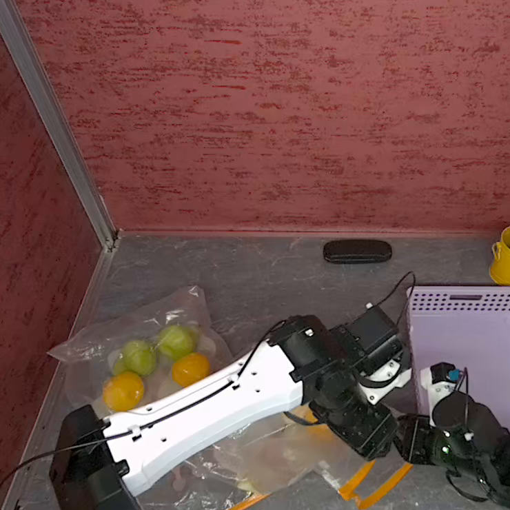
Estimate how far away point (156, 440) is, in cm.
43.7
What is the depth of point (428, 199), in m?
1.171
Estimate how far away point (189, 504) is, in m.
0.816
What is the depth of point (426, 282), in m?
1.159
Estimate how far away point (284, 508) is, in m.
0.834
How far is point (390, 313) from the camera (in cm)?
108.9
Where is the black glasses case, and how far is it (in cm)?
(337, 249), 118.5 cm
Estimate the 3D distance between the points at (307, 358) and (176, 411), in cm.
13.3
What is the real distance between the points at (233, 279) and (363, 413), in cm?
60.2
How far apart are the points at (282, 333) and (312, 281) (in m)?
0.618
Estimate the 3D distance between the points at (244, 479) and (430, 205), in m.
0.739
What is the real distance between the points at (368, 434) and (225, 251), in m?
0.698
